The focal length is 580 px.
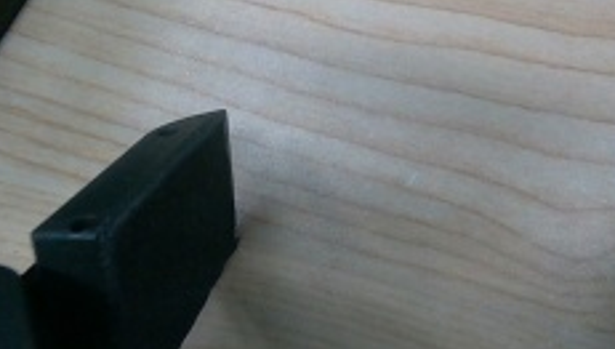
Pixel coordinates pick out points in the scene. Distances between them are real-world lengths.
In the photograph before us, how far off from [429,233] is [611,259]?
0.102 ft

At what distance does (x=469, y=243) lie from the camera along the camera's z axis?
9.8cm

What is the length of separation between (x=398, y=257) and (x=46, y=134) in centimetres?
7.1

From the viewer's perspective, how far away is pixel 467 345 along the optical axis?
0.302 ft

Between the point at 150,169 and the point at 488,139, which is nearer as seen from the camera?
the point at 150,169

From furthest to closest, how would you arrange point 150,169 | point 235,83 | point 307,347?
point 235,83, point 307,347, point 150,169

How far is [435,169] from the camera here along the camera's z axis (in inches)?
4.10

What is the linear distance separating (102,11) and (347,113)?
0.060 metres

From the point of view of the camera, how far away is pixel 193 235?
8.1 cm

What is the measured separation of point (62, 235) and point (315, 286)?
0.149 ft

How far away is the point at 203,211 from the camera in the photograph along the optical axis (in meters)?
0.084

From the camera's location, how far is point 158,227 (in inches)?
2.88

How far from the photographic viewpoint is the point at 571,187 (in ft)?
0.323

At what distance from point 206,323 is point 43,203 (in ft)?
0.127

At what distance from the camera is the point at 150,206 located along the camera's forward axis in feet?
0.234

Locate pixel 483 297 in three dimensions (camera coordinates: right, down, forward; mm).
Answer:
(29, 20, 94)

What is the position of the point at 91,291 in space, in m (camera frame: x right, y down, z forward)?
(-0.022, 0.012, 0.066)

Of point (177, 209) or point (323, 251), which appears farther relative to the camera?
point (323, 251)

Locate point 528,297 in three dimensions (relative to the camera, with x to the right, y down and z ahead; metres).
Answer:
(0.036, 0.020, 0.093)

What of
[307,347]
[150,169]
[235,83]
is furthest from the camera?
[235,83]

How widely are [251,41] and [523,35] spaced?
0.056 metres

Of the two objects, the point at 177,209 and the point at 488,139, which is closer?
the point at 177,209

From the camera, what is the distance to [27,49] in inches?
5.07
